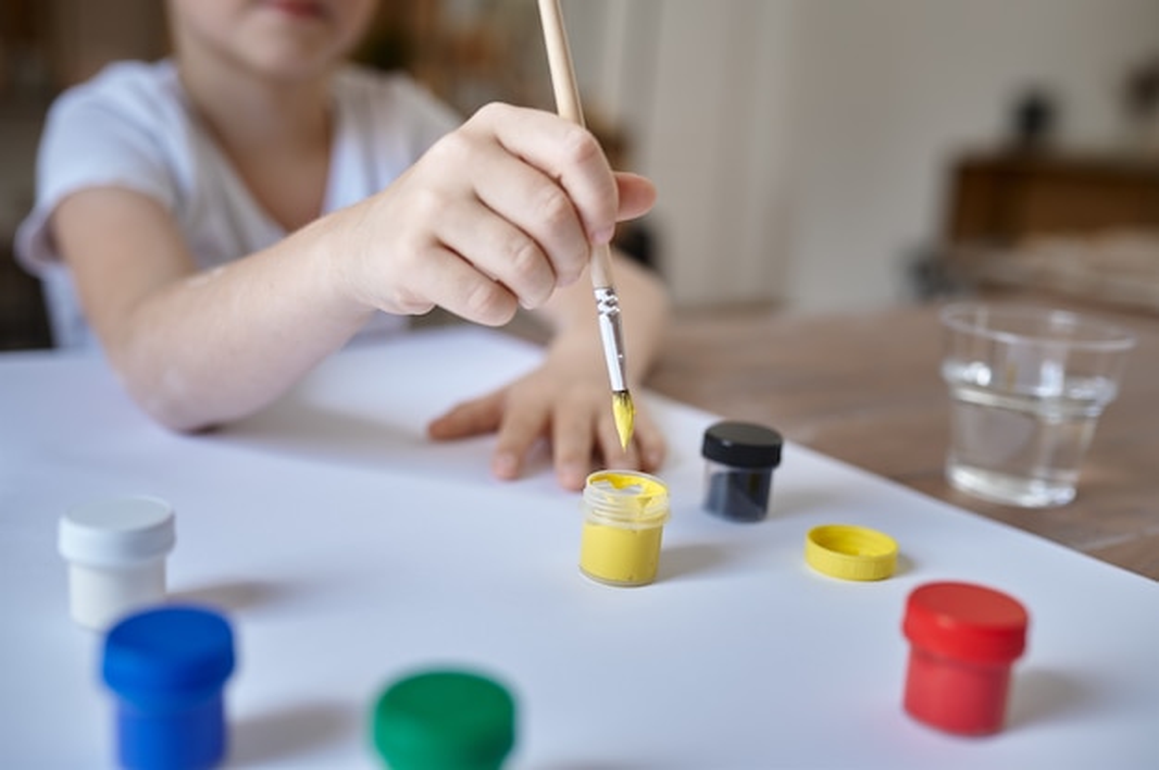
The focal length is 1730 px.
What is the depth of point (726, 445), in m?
0.627
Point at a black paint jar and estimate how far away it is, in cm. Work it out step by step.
Pixel: (739, 469)
Edges: (734, 521), (745, 422)
Apparent span = sqrt((745 - 734)^2 + (521 - 422)^2) = 100 px
Real span: about 3.6 cm
Distance = focal length * real span / apparent span = 1730 * 3.6 / 100 = 62.3 cm
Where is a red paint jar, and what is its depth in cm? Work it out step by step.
Pixel: (961, 656)
Edges: (958, 733), (967, 583)
Apparent span = sqrt((967 - 958)^2 + (733 - 583)^2) = 150 px
Real span: about 4.2 cm
Distance = focal length * real span / apparent span = 1730 * 4.2 / 150 = 48.4 cm
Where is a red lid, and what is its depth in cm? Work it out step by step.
Pixel: (965, 622)
Edges: (906, 609), (1024, 633)
Apparent span = sqrt((1024 - 906)^2 + (633 - 609)^2) = 120 px
Real span: about 3.4 cm
Distance = focal length * real span / apparent span = 1730 * 3.4 / 120 = 49.0 cm
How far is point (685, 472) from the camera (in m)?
0.683
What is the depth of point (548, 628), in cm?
52.7
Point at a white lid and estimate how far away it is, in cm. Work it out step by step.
Pixel: (117, 532)
Edges: (58, 539), (173, 524)
Apparent span = sqrt((173 - 58)^2 + (539 - 524)^2) = 116 px
Real span: about 3.4 cm
Distance = focal length * real span / apparent span = 1730 * 3.4 / 116 = 50.7 cm
